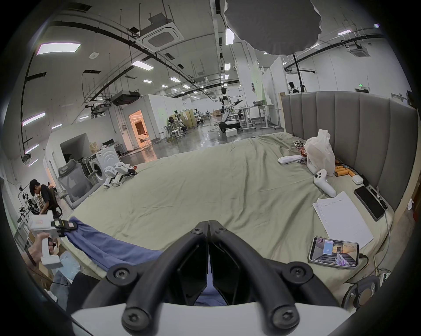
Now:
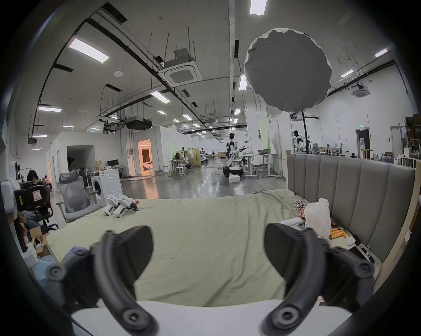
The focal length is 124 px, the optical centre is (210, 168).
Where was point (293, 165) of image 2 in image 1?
[289, 106]
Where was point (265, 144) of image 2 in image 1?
[260, 96]
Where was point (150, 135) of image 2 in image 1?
[139, 106]
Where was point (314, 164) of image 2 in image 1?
[310, 101]
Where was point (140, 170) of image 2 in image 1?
[136, 143]
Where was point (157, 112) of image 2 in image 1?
[142, 82]
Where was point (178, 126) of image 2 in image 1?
[168, 92]
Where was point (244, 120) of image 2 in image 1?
[235, 75]
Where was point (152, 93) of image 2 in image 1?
[134, 63]
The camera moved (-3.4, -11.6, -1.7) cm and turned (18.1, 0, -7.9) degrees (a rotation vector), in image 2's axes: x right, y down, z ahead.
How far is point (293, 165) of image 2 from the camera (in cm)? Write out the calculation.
In image 1: (289, 106)
Lens distortion: too large to triangulate
Depth by eye: about 92.7 cm
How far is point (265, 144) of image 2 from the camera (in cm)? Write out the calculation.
In image 1: (260, 96)
Lens distortion: too large to triangulate
Depth by eye: about 384.6 cm
